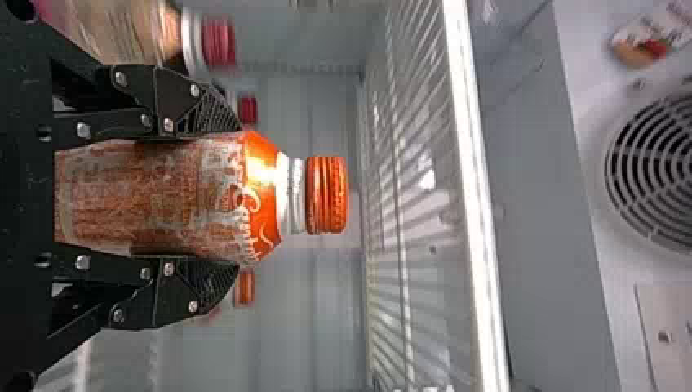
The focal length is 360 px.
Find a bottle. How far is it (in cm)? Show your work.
Location: (208, 198)
Edges: (201, 139), (201, 257)
Size in pixels = 257 − 139 = 118 px
Physical size ≈ 5.1 cm
Distance = focal length × physical size ÷ size in pixels = 360 × 5.1 ÷ 118 = 15.6 cm
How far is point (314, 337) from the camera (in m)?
0.49
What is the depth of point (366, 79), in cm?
52.7
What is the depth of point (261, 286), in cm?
49.5
